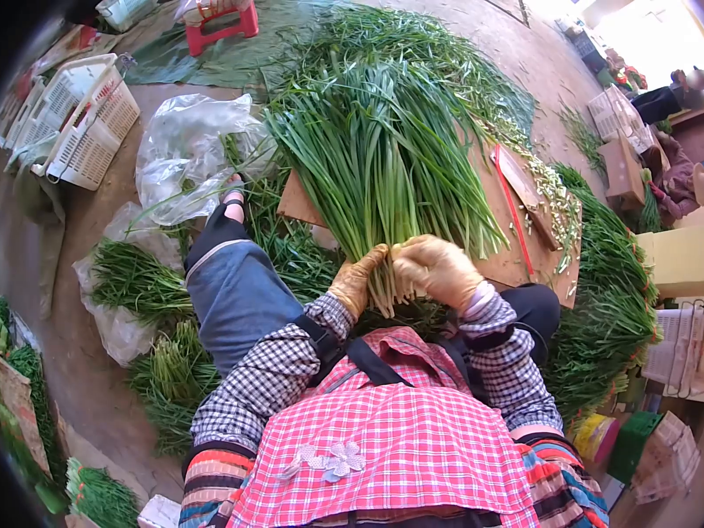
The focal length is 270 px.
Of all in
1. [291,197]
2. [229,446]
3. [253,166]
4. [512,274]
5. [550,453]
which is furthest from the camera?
[253,166]

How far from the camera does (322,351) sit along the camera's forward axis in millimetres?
370

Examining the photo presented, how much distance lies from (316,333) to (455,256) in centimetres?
21.2

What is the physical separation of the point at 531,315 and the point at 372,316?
0.360m

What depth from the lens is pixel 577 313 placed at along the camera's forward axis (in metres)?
0.709

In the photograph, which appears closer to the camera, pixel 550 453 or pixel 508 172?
pixel 550 453

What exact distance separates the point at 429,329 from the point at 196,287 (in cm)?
61.5

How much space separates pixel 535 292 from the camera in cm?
45.5

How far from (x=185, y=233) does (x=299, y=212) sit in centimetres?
54.8

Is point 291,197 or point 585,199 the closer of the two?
point 291,197

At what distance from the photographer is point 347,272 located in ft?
1.326

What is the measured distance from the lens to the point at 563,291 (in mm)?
549

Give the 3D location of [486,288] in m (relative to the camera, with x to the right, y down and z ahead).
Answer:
(0.172, 0.031, 0.315)

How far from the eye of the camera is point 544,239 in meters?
0.535

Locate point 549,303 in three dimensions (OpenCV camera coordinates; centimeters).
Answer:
(40.2, 7.9, 44.0)

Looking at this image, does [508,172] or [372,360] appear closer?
[372,360]

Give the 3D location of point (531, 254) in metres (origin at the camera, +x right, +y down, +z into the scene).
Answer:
(0.420, -0.027, 0.533)

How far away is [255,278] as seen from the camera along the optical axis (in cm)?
37.6

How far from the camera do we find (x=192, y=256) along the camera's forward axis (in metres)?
0.350

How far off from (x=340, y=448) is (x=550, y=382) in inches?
37.03

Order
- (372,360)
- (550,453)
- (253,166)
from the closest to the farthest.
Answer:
(550,453) → (372,360) → (253,166)

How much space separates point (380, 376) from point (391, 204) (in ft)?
0.814

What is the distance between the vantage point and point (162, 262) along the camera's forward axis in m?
0.723
